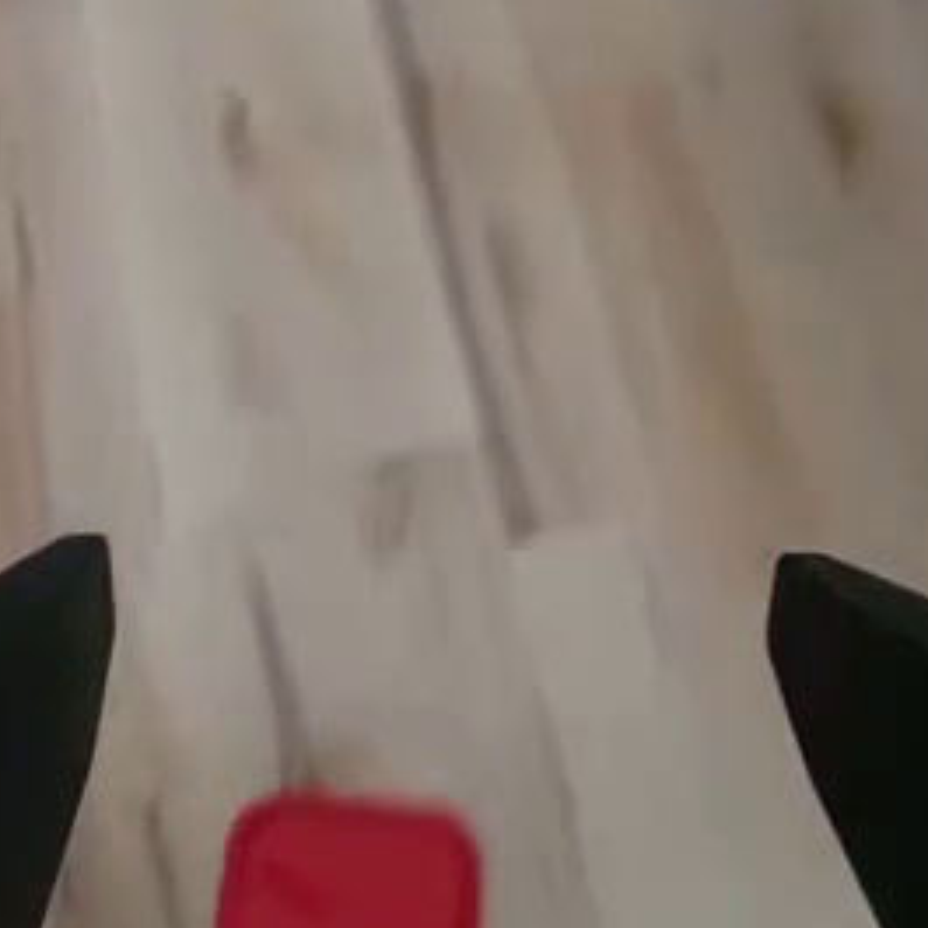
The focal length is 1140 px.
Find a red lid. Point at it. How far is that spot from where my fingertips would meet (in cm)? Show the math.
Where the fingertips would meet: at (450, 595), depth ≈ 10.9 cm
Red lid: at (355, 880), depth ≈ 20.3 cm
Forward = object depth − fingertip depth = 20.3 − 10.9 = 9.4 cm
Right of the fingertips ≈ -0.8 cm
Down from the fingertips ≈ 6.7 cm
Total distance = √(forward² + right² + down²) = √(9.4² + (-0.8)² + 6.7²) = 11.6 cm
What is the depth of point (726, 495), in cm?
31.7
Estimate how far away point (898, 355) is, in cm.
33.4
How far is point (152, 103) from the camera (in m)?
0.352
